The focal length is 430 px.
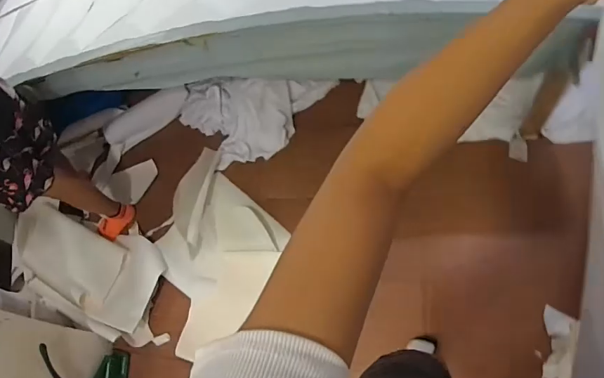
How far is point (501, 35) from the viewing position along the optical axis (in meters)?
0.271

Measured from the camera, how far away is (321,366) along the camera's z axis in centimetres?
19.3

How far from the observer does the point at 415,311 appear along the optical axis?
136.6 cm

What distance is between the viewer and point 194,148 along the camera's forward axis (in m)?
1.798

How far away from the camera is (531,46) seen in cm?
27.1

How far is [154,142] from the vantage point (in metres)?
1.912

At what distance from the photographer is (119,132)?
1.933 m

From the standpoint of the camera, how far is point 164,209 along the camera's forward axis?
68.83 inches

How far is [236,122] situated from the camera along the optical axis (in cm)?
174.6
